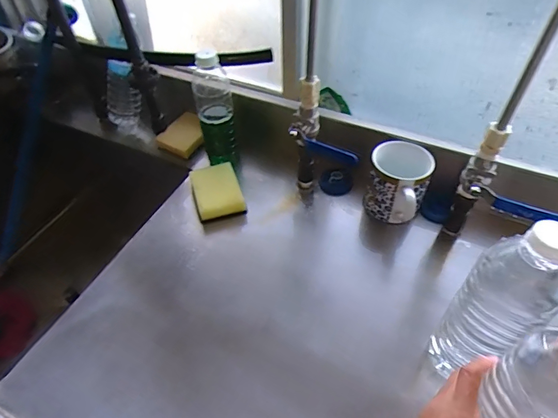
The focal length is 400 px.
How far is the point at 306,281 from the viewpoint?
648 millimetres

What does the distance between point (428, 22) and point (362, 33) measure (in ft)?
0.33

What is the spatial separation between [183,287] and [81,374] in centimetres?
16.0

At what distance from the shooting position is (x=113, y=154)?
111.8 cm

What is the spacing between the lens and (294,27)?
68.1 cm

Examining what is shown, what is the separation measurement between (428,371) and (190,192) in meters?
0.45

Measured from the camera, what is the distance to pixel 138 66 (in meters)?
0.66

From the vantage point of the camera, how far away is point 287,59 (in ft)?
2.38

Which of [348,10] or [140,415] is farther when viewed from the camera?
[348,10]

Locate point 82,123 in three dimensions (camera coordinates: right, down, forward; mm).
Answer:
(-467, -203, 956)

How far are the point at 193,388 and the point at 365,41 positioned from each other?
1.874 ft

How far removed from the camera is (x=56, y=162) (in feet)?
3.14

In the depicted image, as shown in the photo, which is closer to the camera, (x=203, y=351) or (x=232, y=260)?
(x=203, y=351)

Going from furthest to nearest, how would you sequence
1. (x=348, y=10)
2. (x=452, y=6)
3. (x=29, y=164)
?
(x=29, y=164) > (x=348, y=10) > (x=452, y=6)

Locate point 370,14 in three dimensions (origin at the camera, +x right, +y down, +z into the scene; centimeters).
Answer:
(14.2, -30.2, 62.4)

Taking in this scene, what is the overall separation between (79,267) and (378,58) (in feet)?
3.24

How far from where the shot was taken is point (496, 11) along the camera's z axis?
54.2 cm

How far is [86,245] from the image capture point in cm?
116.4

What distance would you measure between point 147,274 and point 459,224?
0.47 metres

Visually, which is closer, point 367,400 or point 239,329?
point 367,400

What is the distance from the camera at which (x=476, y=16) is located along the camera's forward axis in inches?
21.90

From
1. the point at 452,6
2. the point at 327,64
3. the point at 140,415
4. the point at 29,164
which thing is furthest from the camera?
the point at 29,164

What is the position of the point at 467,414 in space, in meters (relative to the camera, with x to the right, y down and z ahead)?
(0.156, 0.170, 0.332)
